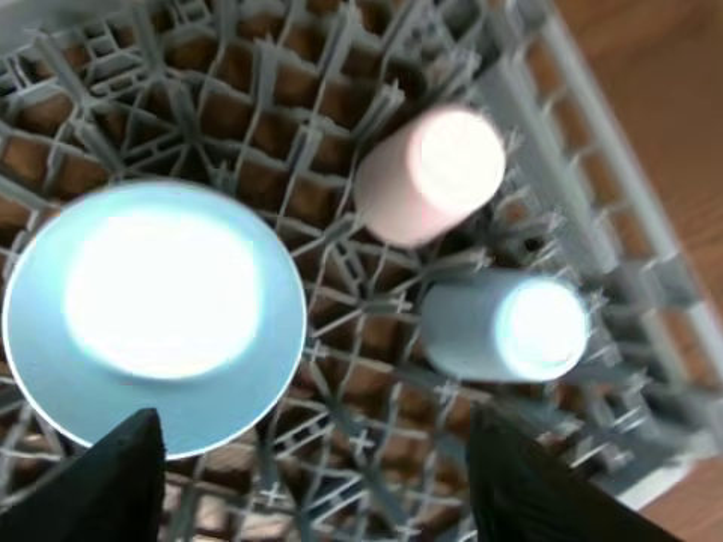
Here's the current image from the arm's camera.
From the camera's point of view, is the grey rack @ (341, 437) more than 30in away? no
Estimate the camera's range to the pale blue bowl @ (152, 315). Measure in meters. 0.218m
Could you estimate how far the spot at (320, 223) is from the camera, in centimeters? 34.2cm
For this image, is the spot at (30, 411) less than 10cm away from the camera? no
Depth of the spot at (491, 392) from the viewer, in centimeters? 35.7cm
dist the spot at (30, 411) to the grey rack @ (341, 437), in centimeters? 19.7cm
